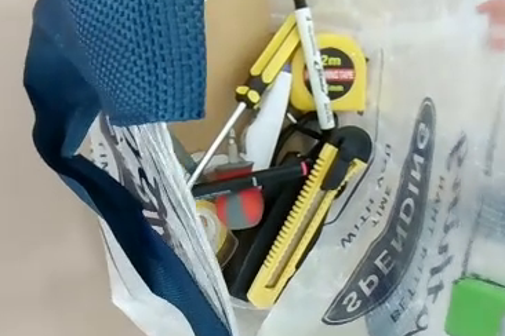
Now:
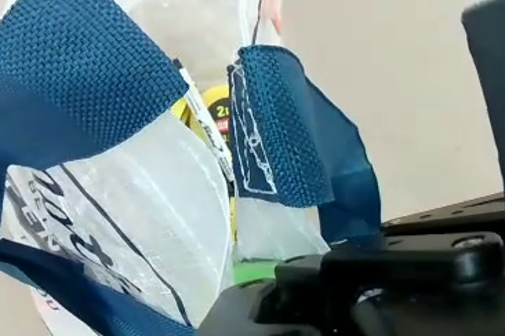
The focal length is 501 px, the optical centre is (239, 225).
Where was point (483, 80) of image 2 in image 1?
moved
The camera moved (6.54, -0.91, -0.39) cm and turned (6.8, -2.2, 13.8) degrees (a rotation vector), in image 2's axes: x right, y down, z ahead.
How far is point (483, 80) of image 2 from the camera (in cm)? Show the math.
In image 1: it moved, so can't triangulate
Depth by eye ≈ 5.9 cm
